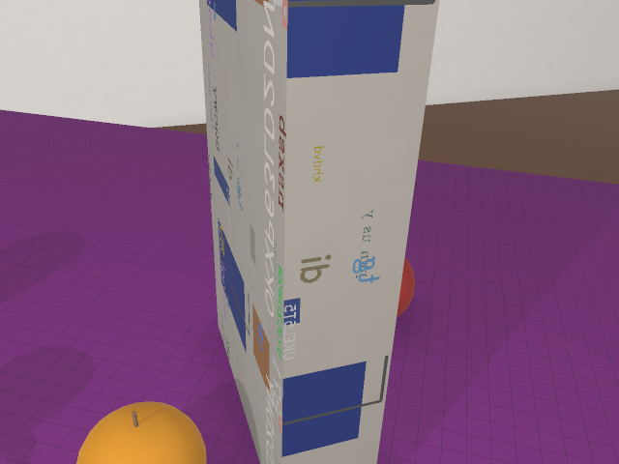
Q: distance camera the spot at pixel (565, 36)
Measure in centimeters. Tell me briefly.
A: 374.0 cm from the camera.
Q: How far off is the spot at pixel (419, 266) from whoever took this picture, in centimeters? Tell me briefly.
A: It's roughly 58.3 cm from the lens.
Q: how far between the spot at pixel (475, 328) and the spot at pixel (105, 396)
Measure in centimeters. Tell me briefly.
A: Somewhere around 30.5 cm.
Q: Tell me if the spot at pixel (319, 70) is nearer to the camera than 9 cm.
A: Nope
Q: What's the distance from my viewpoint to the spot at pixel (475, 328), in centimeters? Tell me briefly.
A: 50.1 cm, roughly.
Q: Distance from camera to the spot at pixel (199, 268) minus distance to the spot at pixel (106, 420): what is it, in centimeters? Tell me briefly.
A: Looks like 24.6 cm.
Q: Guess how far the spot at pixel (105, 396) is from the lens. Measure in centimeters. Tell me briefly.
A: Estimated at 41.9 cm.
